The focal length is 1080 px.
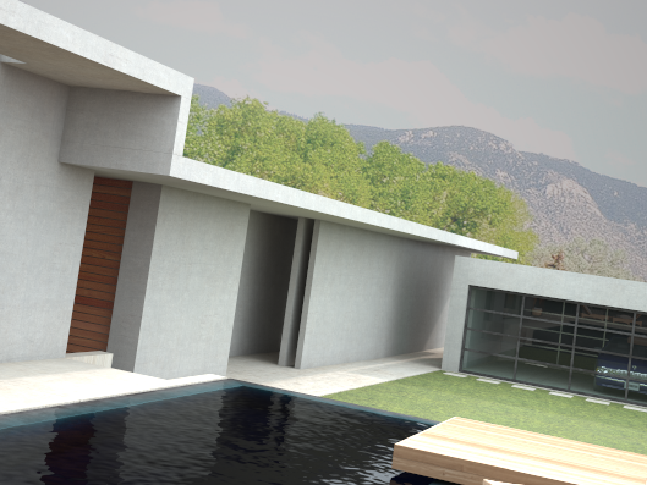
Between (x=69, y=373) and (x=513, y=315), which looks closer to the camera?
(x=69, y=373)

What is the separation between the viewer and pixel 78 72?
11265 mm

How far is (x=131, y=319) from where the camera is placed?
15.2 metres

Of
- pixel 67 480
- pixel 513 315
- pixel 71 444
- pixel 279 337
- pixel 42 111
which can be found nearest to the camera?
pixel 67 480

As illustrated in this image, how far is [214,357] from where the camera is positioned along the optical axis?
1774cm

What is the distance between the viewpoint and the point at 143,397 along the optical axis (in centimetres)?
1140

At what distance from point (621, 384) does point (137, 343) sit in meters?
14.3

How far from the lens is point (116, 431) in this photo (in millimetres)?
9385

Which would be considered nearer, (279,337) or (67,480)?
(67,480)

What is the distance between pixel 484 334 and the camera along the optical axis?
88.1 ft

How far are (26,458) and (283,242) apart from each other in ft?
53.9

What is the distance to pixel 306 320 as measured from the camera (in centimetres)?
2182

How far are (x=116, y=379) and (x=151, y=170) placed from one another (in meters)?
2.39

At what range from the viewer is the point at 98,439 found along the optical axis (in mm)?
8944

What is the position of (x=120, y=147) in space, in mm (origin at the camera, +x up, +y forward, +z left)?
(1093, 12301, 2342)

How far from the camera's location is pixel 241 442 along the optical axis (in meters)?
9.81

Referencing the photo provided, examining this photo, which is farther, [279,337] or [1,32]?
[279,337]

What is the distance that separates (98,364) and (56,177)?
2.84m

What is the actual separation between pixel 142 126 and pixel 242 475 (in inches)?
199

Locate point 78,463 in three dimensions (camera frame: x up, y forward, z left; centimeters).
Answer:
(-161, 799, 179)

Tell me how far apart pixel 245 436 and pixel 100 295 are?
243 inches

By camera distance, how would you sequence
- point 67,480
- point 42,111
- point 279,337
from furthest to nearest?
point 279,337, point 42,111, point 67,480

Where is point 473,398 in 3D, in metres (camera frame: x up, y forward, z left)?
(-2.99, 21.75, -2.88)
